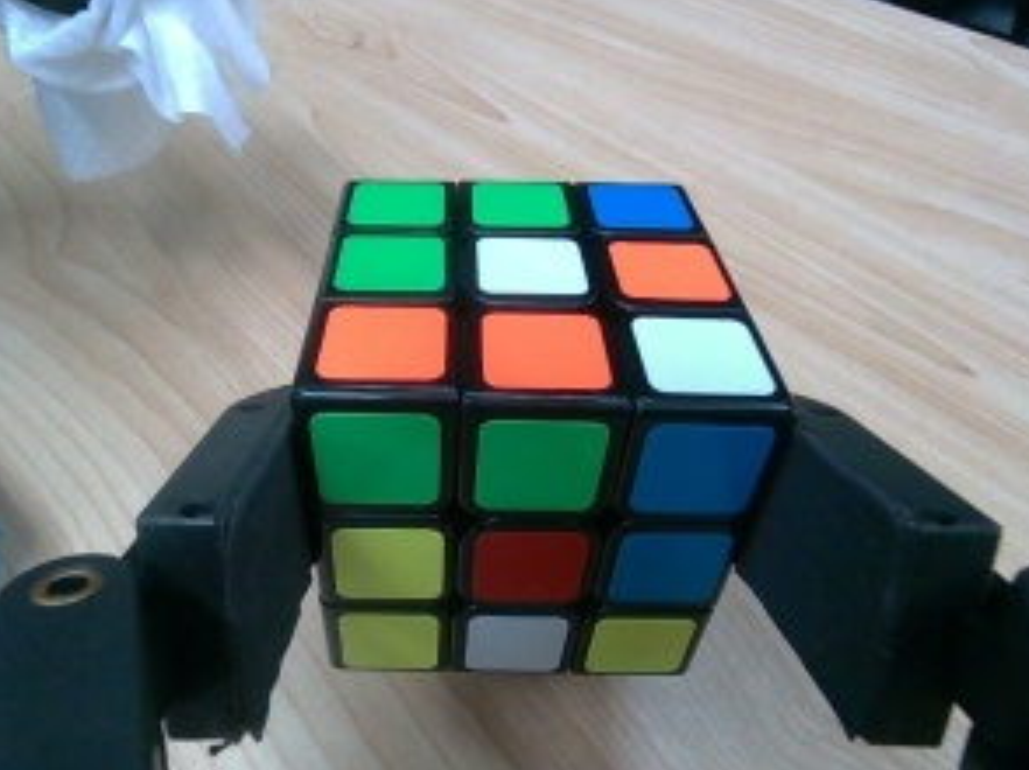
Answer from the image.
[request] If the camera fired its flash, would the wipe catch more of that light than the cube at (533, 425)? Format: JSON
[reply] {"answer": "no"}
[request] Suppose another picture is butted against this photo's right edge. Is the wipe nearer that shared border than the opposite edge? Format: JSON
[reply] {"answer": "no"}
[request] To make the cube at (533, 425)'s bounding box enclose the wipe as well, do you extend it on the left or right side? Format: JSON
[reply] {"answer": "left"}
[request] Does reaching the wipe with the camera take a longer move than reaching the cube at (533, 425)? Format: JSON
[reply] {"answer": "yes"}
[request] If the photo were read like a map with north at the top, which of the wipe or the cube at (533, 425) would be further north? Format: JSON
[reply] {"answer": "the wipe"}
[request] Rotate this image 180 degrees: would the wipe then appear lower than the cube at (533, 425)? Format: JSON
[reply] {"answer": "yes"}
